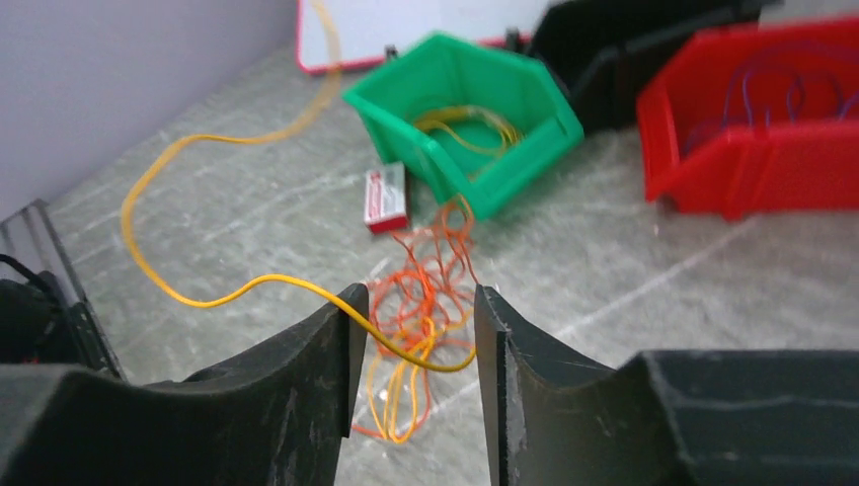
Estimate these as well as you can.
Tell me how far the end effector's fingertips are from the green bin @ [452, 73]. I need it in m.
Approx. 0.347 meters
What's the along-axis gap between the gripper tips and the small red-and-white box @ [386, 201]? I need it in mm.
Approx. 197 millimeters
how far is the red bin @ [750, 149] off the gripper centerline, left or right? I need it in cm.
Right by 18.9 centimeters
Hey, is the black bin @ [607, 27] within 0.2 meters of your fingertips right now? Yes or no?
No
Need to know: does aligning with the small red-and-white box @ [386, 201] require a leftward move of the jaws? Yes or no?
Yes
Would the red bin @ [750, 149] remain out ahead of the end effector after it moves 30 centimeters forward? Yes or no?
No
